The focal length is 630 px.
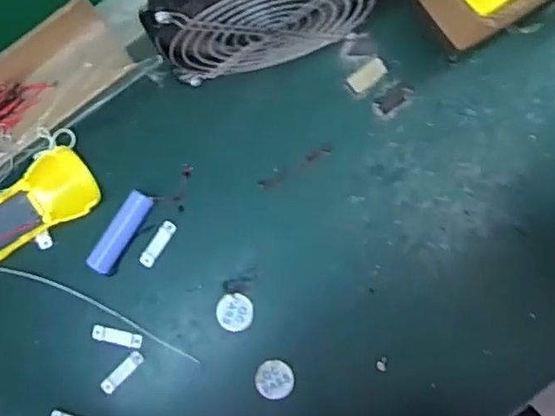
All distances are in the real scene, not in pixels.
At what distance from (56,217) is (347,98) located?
0.242m

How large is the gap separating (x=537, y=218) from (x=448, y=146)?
85mm

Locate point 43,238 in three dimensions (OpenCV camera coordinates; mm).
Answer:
(-182, 23, 483)

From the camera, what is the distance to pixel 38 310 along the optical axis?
19.01 inches

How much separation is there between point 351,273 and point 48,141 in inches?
10.13

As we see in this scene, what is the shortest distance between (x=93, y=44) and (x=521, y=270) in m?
0.374

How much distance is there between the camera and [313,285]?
478 mm

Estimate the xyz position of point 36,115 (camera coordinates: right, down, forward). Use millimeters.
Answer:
(-190, -73, 487)

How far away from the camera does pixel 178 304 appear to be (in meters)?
0.481

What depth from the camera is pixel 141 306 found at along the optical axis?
478mm

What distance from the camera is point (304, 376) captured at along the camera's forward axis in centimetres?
47.5

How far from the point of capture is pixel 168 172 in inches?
19.18

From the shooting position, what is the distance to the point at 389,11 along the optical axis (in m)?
0.476

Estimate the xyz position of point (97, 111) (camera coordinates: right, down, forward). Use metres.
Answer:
(-0.143, -0.076, 0.491)

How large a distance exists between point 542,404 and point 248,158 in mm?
955

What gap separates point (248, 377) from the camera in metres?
0.476

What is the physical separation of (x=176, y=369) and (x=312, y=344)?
0.346ft

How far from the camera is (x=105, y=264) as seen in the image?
473 millimetres
